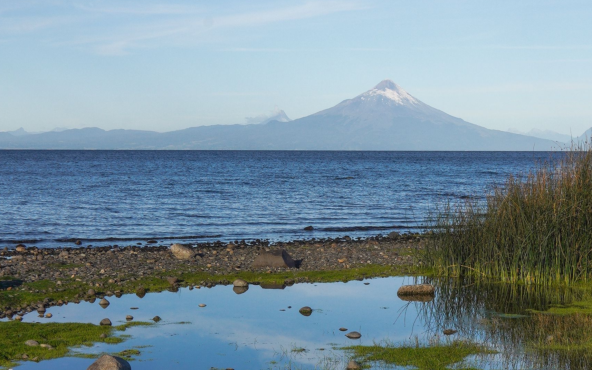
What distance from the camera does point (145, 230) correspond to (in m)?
25.3

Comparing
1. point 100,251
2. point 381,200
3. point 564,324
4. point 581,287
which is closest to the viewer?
point 564,324

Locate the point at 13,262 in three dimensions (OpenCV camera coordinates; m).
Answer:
(-7.01, 1.94, 16.13)

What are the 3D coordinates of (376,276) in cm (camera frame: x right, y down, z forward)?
(191, 217, 1509)

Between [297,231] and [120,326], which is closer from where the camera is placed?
[120,326]

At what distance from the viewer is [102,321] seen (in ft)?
33.8

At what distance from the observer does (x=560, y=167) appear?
13033 millimetres

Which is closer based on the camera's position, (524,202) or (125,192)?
(524,202)

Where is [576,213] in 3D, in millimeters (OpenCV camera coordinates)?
(5346, 546, 12065)

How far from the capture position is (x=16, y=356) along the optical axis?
8476 mm

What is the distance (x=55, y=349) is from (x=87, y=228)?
17478mm

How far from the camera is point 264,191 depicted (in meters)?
44.4

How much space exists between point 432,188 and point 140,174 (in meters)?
29.9

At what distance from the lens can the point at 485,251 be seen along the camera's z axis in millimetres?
13042

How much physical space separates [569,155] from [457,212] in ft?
8.63

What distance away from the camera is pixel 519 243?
1249 centimetres

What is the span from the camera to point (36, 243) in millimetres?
21967

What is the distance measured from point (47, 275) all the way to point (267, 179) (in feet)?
146

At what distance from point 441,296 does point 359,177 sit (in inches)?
1999

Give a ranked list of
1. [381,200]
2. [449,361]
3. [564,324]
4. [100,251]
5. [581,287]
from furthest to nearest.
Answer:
1. [381,200]
2. [100,251]
3. [581,287]
4. [564,324]
5. [449,361]

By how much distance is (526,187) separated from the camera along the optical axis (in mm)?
13213

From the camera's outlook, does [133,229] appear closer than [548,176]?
No

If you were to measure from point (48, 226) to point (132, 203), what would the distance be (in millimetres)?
9789
